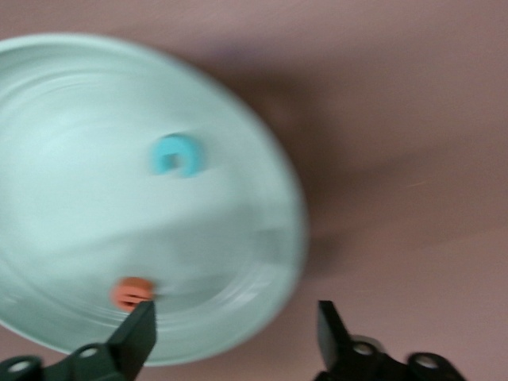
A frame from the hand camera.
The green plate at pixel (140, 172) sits 9.1 centimeters from the gripper's fingertips.
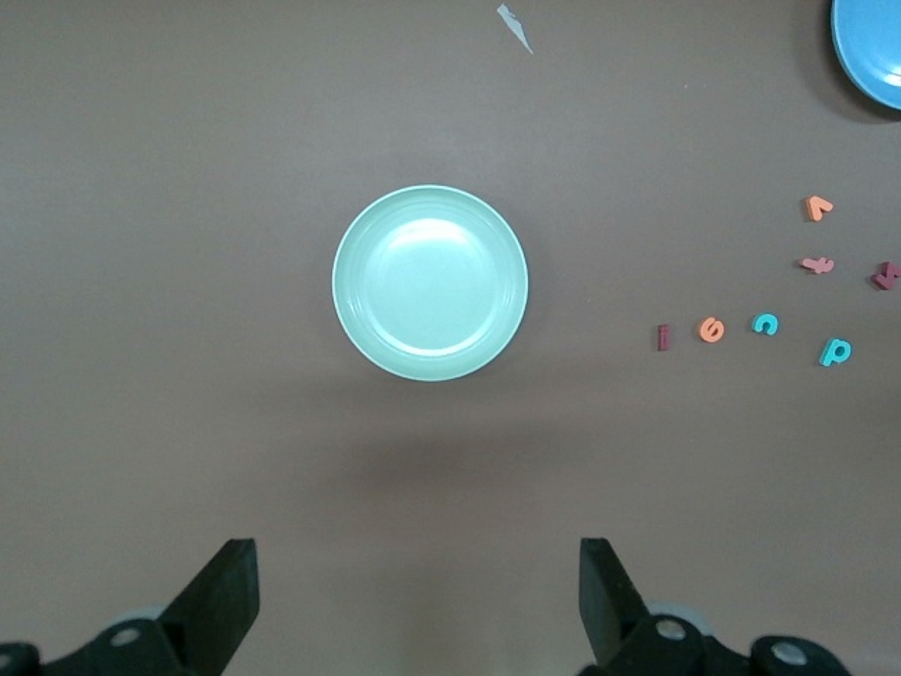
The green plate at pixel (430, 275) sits 42.7 centimeters from the gripper's fingertips.
